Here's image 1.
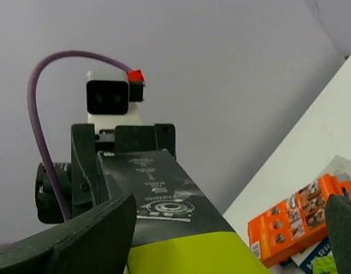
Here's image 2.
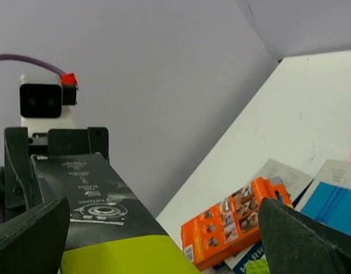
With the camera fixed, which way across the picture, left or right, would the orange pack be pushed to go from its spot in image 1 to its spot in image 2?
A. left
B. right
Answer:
A. left
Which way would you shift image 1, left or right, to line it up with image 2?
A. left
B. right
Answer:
A. left
